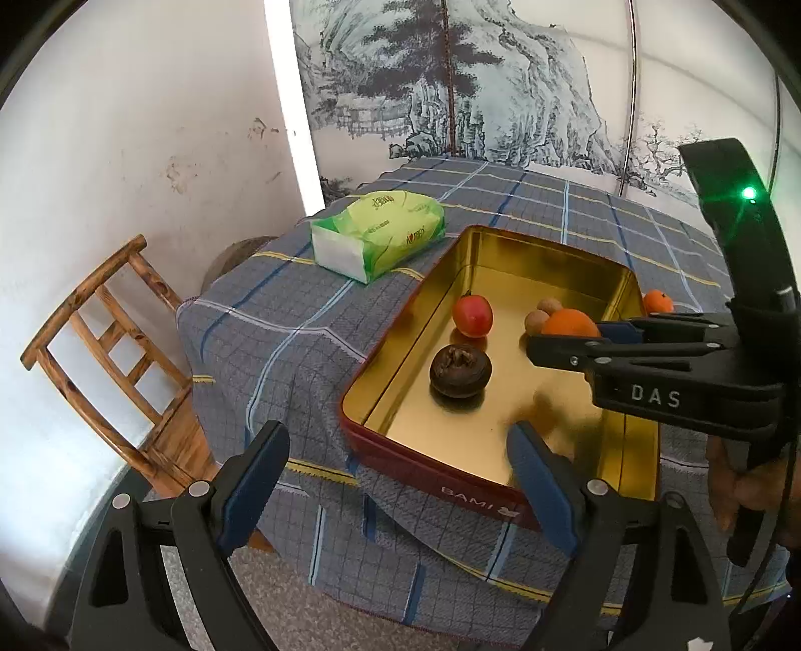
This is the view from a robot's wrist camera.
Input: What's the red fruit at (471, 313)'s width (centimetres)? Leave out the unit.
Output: 3.2
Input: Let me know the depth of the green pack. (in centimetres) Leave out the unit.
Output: 29.3
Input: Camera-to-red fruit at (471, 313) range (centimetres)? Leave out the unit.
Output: 22.8
